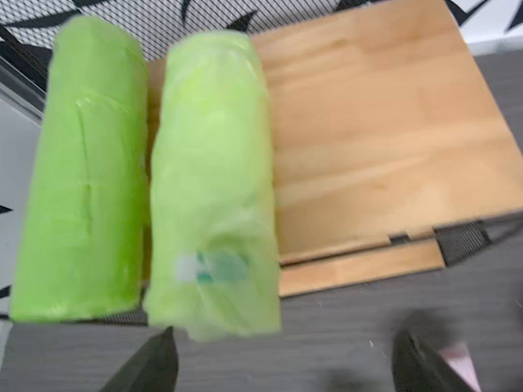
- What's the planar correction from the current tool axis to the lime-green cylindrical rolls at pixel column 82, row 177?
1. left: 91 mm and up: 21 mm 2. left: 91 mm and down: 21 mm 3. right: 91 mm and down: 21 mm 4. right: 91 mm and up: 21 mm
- 1.
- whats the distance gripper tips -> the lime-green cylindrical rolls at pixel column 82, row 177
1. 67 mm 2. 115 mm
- 2.
